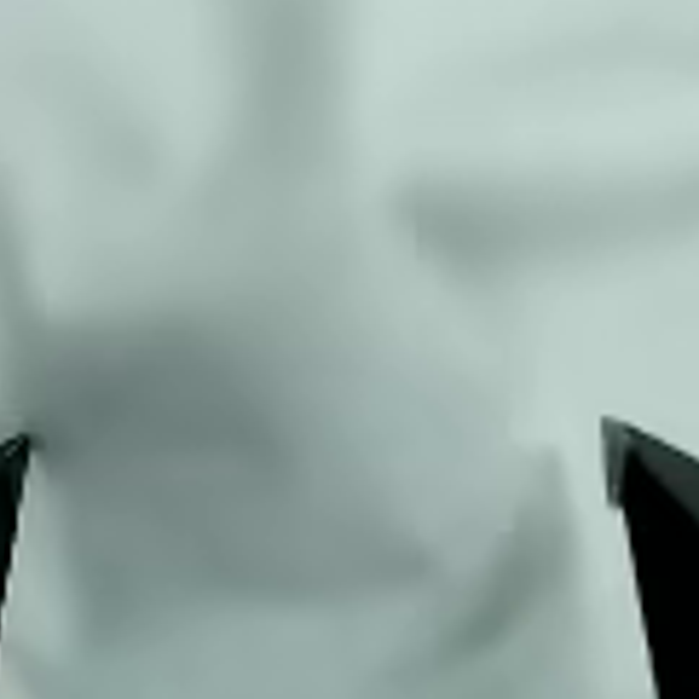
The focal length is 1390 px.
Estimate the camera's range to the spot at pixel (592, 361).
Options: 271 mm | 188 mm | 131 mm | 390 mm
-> 390 mm
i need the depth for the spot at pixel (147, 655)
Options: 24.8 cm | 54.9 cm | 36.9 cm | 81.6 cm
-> 36.9 cm
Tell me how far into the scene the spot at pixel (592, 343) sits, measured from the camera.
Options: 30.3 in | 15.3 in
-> 15.3 in
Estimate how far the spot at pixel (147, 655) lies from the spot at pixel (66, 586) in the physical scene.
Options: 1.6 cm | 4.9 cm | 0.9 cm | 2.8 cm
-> 2.8 cm
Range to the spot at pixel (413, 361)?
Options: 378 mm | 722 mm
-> 378 mm
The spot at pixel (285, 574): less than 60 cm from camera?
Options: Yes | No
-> Yes
